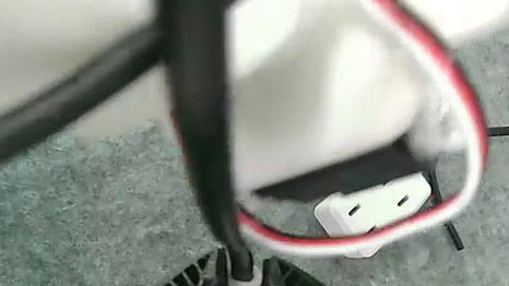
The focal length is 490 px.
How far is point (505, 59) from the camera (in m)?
0.275
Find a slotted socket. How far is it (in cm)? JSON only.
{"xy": [374, 211], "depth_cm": 21.7}
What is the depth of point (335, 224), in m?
0.221
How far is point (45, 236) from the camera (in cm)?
21.1
